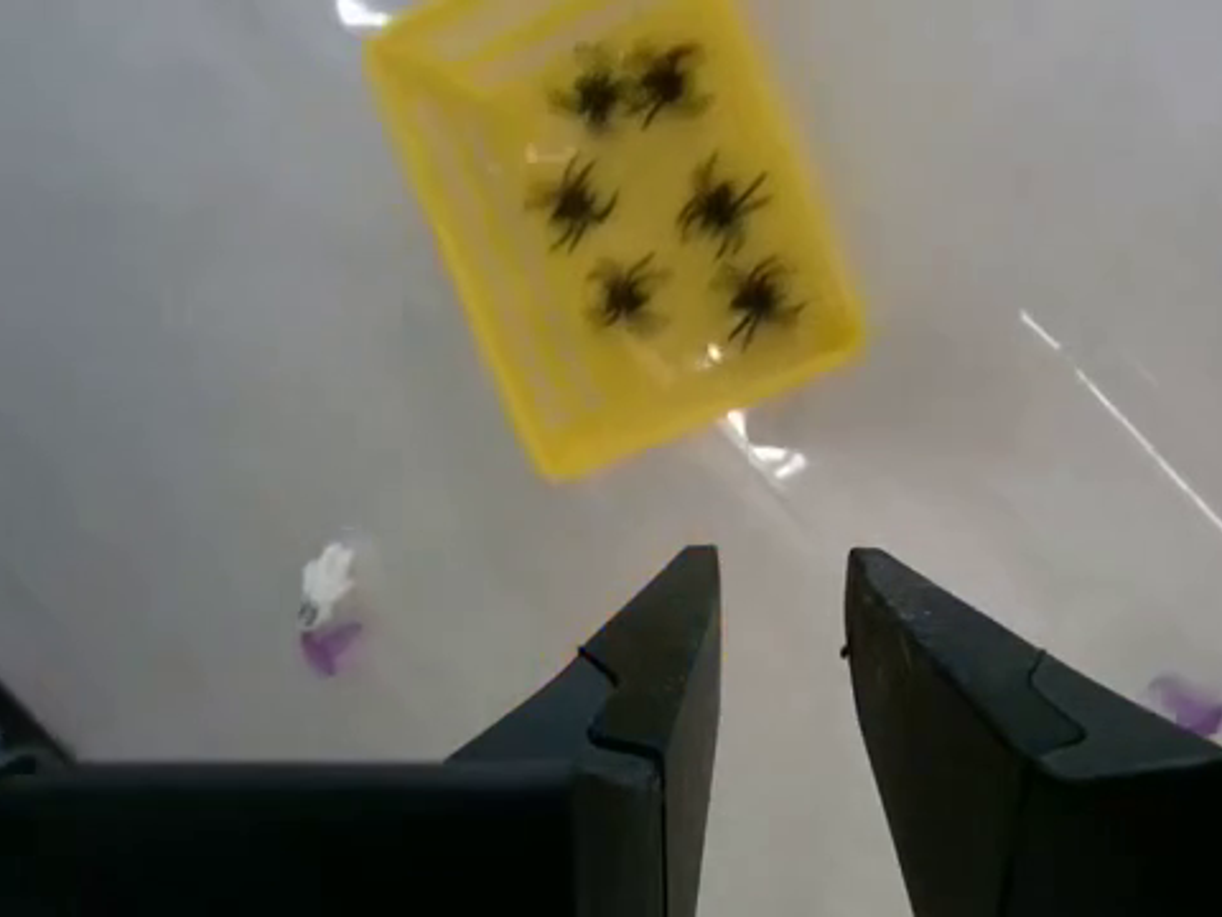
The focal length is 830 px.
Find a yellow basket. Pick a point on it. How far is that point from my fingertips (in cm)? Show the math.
Where the fingertips would meet: at (801, 596), depth ~ 10.9 cm
Yellow basket: at (614, 217), depth ~ 30.1 cm
Forward = object depth - fingertip depth = 30.1 - 10.9 = 19.2 cm
Right of the fingertips ~ -4.9 cm
Down from the fingertips ~ -10.5 cm
Distance = sqrt(forward**2 + right**2 + down**2) = sqrt(19.2**2 + (-4.9)**2 + (-10.5)**2) = 22.4 cm
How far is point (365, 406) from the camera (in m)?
0.33
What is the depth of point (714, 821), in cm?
33.0
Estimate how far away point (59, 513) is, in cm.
36.9
